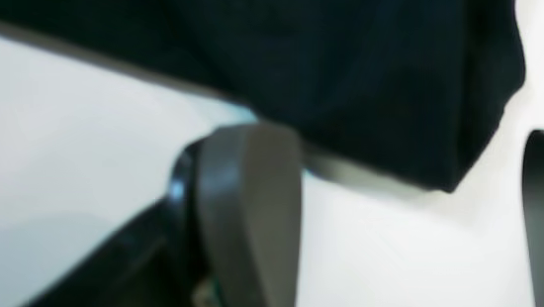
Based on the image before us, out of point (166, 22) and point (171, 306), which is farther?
point (166, 22)

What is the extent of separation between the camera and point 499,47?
0.196m

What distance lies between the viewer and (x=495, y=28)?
19.6cm

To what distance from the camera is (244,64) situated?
18.7 centimetres

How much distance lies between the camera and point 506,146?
200 millimetres

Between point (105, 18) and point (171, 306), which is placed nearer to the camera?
point (171, 306)

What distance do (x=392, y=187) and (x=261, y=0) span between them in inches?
3.08

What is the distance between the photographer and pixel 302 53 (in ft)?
0.621

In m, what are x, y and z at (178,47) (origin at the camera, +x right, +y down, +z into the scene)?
(-0.028, -0.034, 0.194)

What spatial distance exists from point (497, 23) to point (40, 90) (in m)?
0.156

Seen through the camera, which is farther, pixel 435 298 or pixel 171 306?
pixel 435 298

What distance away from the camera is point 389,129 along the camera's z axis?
0.596ft

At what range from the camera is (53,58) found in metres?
0.195

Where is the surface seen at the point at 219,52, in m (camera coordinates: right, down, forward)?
(-0.015, -0.032, 0.189)

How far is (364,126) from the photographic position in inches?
7.18

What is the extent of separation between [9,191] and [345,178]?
0.347ft

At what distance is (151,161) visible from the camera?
19.5 centimetres

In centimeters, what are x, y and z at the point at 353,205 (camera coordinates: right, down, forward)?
(3.0, 1.9, 19.7)

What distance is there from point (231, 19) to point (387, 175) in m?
0.072

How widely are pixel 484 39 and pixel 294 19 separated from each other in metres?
0.070

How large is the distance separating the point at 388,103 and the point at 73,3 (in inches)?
4.01
